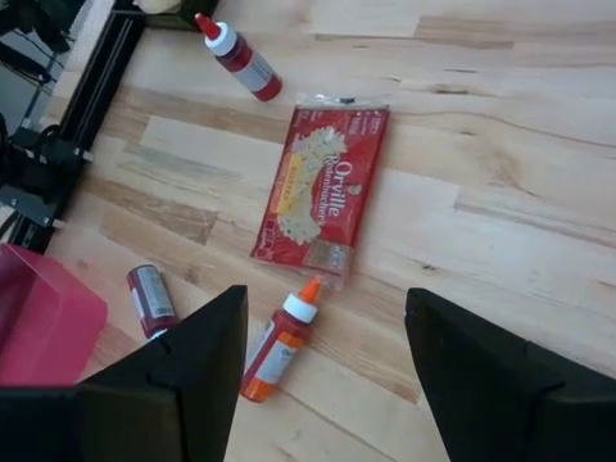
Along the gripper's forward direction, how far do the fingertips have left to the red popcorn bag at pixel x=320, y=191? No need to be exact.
roughly 28 centimeters

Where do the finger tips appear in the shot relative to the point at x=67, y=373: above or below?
above

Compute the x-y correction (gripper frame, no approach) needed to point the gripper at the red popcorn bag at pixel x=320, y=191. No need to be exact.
right 2 centimeters, then down 4 centimeters

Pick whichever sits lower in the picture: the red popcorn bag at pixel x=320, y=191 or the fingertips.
the fingertips

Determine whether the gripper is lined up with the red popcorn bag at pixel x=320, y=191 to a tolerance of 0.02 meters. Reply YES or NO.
NO

